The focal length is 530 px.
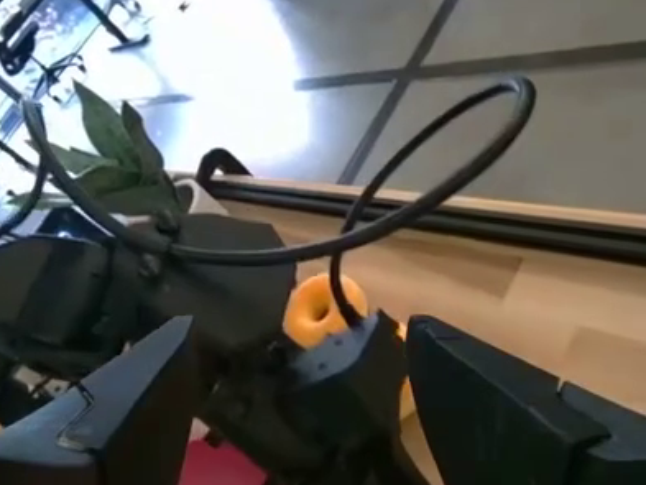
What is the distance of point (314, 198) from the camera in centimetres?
60.3

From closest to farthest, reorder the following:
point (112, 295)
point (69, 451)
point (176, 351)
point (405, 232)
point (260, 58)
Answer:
point (69, 451) → point (176, 351) → point (112, 295) → point (405, 232) → point (260, 58)

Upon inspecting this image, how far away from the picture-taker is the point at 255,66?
2943 millimetres

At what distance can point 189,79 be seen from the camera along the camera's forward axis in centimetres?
337.6

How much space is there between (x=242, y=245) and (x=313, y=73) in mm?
2459

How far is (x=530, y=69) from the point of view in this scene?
181.2 cm

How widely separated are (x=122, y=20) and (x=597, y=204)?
4005mm

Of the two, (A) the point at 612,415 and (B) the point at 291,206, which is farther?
(B) the point at 291,206

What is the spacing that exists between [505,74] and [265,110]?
115.6 centimetres

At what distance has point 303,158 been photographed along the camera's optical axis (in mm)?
2198

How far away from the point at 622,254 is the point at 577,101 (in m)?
1.406

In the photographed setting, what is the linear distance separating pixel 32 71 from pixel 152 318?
439.0 centimetres

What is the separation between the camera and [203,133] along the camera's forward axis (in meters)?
2.828

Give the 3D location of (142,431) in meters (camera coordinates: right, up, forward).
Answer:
(-0.023, -0.024, 0.066)

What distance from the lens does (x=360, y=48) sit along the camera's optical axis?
8.035 feet

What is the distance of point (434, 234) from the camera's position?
1.636 ft

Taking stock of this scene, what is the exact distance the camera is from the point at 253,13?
11.100ft

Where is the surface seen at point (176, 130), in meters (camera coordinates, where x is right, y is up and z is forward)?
(-0.852, 0.648, 3.042)

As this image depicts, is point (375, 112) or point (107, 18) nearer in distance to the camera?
point (375, 112)

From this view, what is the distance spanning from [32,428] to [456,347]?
6.5 cm

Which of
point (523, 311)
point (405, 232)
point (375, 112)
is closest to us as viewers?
point (523, 311)

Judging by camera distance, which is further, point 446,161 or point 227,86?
point 227,86

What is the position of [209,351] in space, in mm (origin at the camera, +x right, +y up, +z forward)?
(-46, -44, 213)
